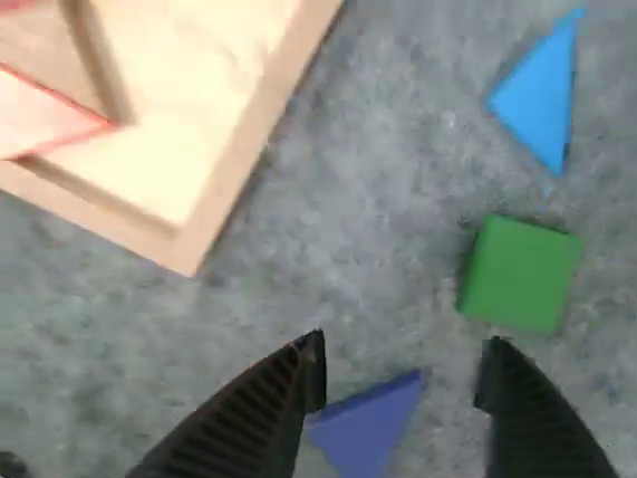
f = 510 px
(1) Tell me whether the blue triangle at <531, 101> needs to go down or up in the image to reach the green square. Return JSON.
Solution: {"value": "down"}
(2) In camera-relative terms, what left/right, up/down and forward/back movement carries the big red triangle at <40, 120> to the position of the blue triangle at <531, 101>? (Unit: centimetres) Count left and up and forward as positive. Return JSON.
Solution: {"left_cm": -14, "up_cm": 1, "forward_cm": 1}
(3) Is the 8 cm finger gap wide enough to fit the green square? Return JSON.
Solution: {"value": true}
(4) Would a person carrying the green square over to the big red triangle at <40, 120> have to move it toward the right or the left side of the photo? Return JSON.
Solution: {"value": "left"}
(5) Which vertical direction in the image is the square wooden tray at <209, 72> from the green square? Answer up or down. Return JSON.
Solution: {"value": "up"}
